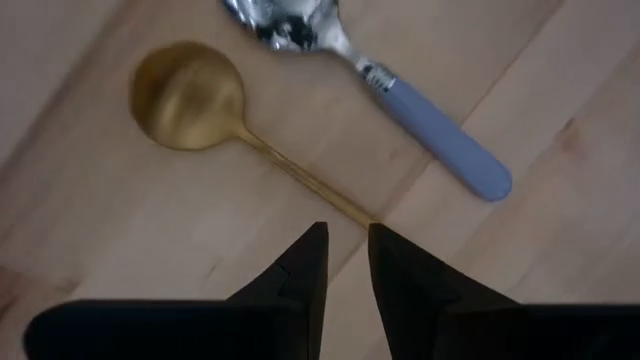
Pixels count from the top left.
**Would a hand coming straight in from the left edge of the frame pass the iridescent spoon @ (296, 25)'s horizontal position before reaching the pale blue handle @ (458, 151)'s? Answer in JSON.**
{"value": "yes"}

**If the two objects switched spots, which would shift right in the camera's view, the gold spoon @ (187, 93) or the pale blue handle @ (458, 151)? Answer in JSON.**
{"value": "the gold spoon"}

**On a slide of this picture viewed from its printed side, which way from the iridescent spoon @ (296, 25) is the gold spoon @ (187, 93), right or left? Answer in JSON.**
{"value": "left"}

